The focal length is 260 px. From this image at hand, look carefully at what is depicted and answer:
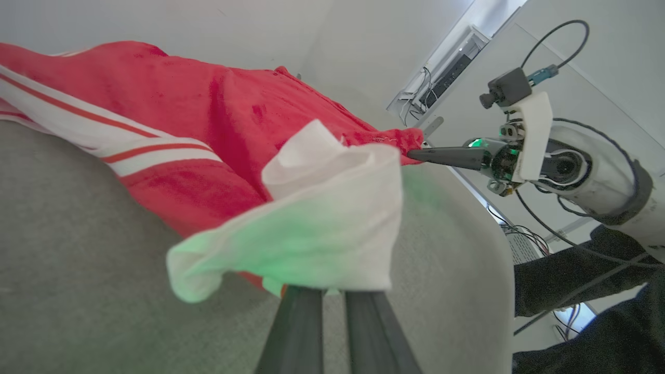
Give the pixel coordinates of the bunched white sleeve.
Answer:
(322, 234)

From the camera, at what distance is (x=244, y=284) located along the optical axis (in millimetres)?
155

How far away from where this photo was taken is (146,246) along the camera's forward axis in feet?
0.469

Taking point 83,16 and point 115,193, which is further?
point 83,16

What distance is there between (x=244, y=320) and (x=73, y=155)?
0.153 meters

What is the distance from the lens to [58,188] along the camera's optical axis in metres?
0.142

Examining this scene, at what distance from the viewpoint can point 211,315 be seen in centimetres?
13.6

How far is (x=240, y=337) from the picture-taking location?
0.135 meters

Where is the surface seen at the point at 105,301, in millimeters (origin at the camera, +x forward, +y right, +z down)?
(118, -108, 59)

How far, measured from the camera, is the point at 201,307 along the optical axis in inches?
5.37

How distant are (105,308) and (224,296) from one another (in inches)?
2.15

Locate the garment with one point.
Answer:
(234, 119)

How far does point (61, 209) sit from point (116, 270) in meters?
0.049

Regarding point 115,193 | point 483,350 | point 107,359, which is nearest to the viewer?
point 107,359

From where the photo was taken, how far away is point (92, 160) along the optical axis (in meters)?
0.163

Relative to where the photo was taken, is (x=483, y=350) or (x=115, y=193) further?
(x=483, y=350)

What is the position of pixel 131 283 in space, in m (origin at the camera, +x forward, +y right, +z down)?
(0.128, -0.102, 0.055)

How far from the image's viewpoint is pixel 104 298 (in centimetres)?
11.9

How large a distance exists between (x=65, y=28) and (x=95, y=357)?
378mm
